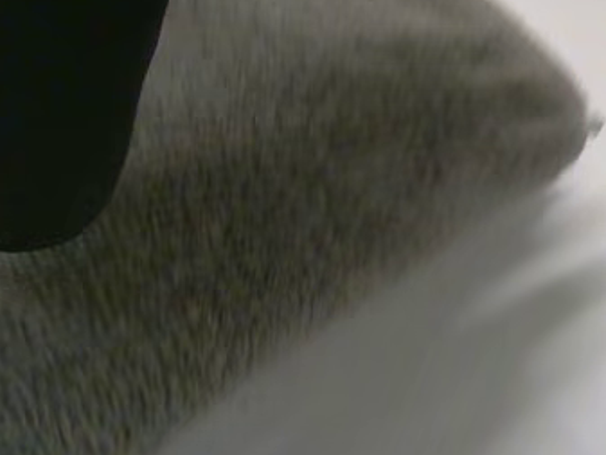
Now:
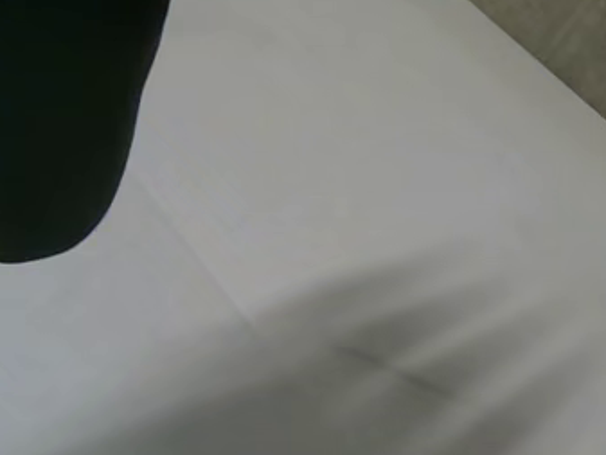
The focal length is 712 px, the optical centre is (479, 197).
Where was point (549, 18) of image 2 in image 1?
out of view
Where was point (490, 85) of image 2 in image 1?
out of view
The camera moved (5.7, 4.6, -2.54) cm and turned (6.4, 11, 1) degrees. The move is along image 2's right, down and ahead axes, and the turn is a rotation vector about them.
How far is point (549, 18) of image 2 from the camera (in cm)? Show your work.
Match in image 1: out of view, so can't triangulate
Depth by eye ≈ 74.5 cm
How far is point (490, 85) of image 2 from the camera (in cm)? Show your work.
Match in image 1: out of view, so can't triangulate
Depth by eye ≈ 57.1 cm
